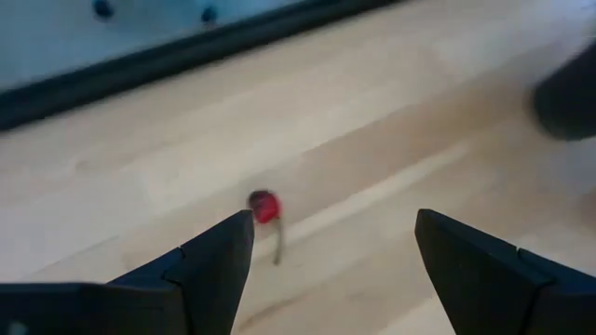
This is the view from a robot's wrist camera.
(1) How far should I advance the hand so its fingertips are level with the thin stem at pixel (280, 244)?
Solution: around 0.093m
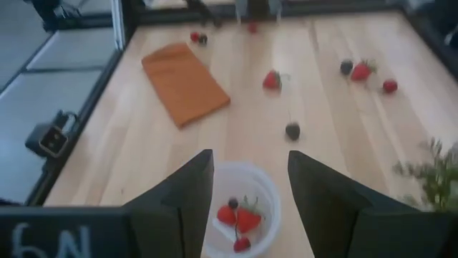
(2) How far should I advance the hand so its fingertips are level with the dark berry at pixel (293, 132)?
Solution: around 0.262m
